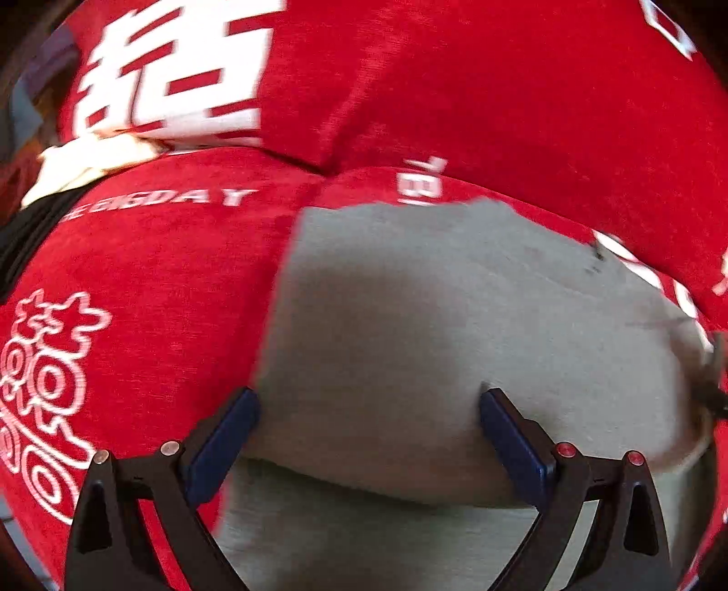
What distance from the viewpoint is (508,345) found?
5.23 inches

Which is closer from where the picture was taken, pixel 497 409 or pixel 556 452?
pixel 556 452

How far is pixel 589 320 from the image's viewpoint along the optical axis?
149 mm

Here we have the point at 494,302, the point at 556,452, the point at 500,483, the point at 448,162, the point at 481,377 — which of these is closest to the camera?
the point at 556,452

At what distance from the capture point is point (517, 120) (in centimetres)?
16.4

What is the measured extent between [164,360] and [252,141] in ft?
0.75

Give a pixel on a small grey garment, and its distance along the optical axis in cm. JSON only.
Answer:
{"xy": [432, 318], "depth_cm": 13.7}

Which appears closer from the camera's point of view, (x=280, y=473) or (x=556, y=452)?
(x=556, y=452)

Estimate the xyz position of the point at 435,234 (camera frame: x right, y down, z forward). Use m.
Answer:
(0.046, -0.049, 0.178)

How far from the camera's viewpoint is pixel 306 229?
17.5 cm

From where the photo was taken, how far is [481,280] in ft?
0.52

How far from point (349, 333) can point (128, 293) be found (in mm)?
161

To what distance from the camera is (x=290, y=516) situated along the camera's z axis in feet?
0.28

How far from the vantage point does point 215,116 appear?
7.87 inches

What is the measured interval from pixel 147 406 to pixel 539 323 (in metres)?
0.23

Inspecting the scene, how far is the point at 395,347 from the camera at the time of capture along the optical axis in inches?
4.95

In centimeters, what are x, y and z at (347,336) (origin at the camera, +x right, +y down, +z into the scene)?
(-0.9, 1.3, 12.7)

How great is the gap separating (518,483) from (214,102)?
1.144 feet

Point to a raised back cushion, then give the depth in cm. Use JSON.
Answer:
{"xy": [501, 91], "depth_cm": 15.0}
